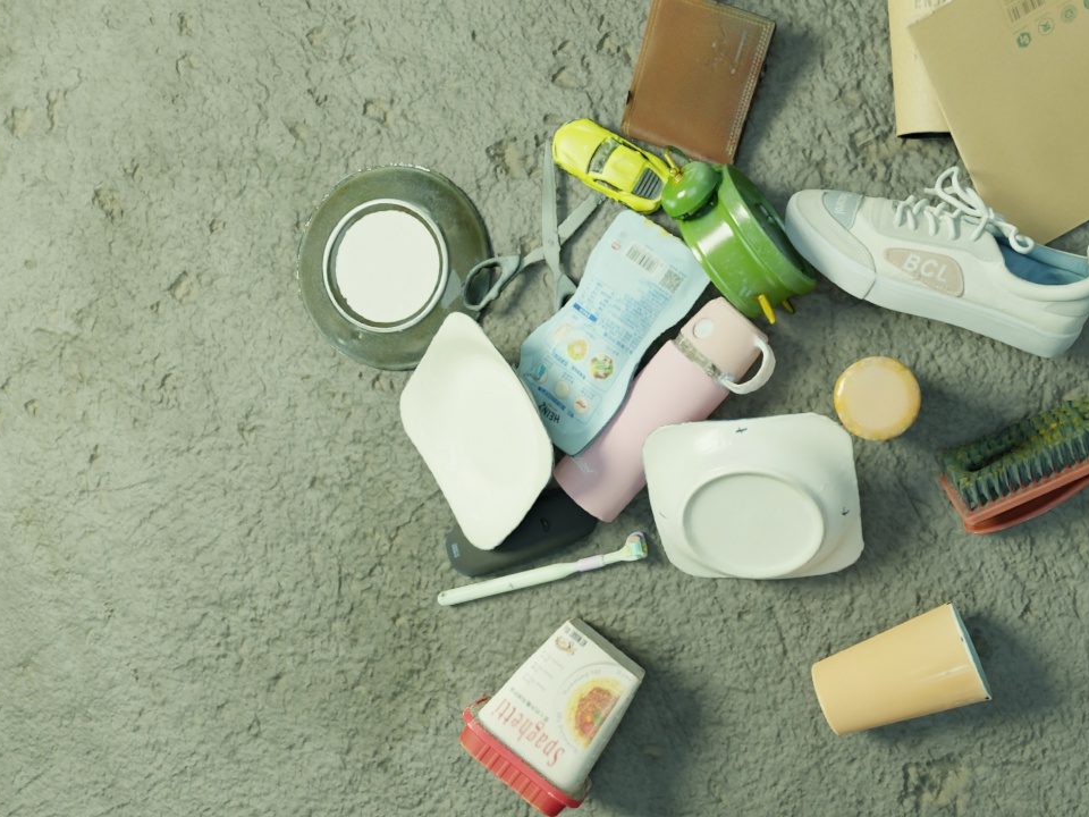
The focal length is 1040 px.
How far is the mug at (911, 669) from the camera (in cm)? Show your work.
Edges: (818, 703), (974, 647)
Actual size parallel to the image plane ≈ 12.9 cm
Size in pixels = √((974 - 818)² + (703 - 647)²) = 166 px
Depth = focal length × actual size / size in pixels = 1040 × 12.9 / 166 = 80.8 cm
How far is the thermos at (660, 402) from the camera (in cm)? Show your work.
Edges: (574, 503), (753, 324)
Actual size parallel to the image plane ≈ 20.2 cm
Size in pixels = √((753 - 574)² + (503 - 324)²) = 253 px
Depth = focal length × actual size / size in pixels = 1040 × 20.2 / 253 = 83.0 cm
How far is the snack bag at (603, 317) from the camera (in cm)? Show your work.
Edges: (677, 237), (542, 421)
Actual size parallel to the image plane ≈ 18.4 cm
Size in pixels = √((677 - 542)² + (421 - 237)²) = 228 px
Depth = focal length × actual size / size in pixels = 1040 × 18.4 / 228 = 83.9 cm
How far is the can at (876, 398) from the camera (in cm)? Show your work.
Edges: (833, 398), (921, 398)
Actual size parallel to the image plane ≈ 6.6 cm
Size in pixels = 921 - 833 = 88 px
Depth = focal length × actual size / size in pixels = 1040 × 6.6 / 88 = 78.0 cm
